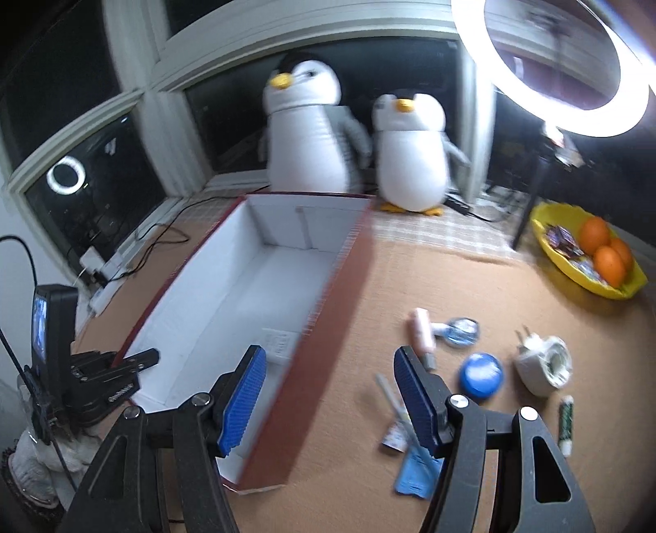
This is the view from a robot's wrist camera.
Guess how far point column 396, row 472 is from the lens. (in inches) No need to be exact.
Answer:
Roughly 7 inches from the viewpoint.
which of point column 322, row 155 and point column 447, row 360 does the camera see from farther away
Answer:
Point column 322, row 155, it's more distant.
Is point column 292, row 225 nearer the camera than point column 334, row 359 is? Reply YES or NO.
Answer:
NO
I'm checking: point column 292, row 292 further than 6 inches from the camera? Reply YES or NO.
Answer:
YES
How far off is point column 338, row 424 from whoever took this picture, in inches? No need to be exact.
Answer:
Roughly 9 inches from the viewpoint.
